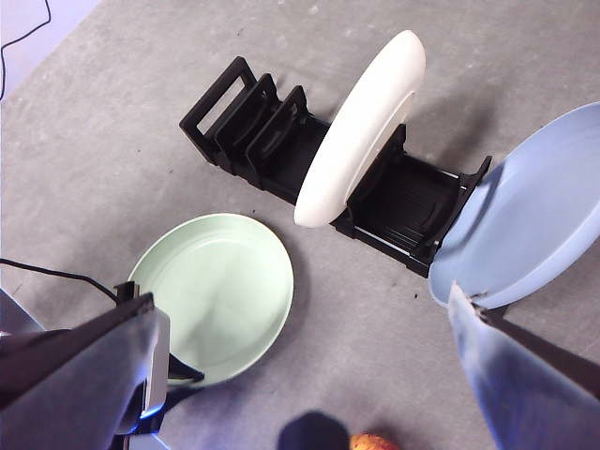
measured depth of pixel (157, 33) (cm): 71
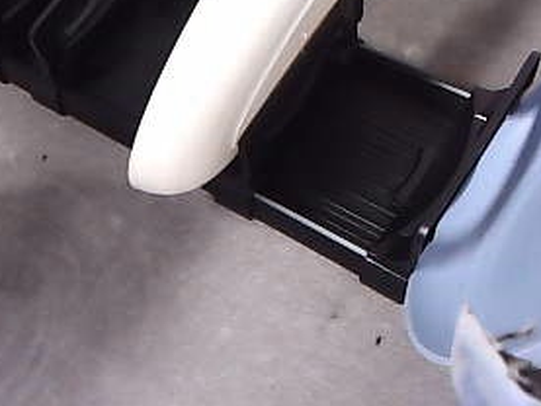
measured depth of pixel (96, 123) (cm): 49
